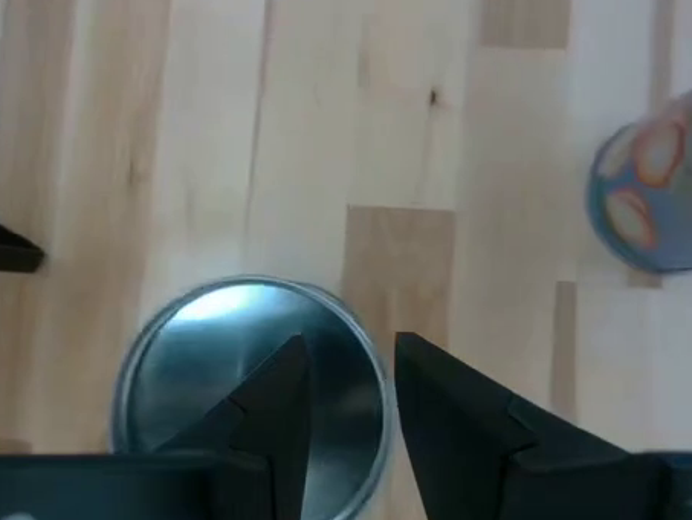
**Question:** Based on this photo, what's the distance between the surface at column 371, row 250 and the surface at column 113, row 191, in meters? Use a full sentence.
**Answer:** The surface at column 371, row 250 and the surface at column 113, row 191 sit about 0.119 m from each other.

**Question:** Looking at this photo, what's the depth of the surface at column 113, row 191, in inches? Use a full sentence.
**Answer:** The range from the camera to the surface at column 113, row 191 is 8.5 in.

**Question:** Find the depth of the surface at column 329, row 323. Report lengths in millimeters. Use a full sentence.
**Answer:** Seen from the camera, the surface at column 329, row 323 lies at a depth of 116 mm.

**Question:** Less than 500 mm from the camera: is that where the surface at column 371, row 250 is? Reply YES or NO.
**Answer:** YES

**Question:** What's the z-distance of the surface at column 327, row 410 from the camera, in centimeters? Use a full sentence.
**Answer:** The surface at column 327, row 410 is at a depth of 11.7 cm.

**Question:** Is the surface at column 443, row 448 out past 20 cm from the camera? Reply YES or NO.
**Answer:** NO

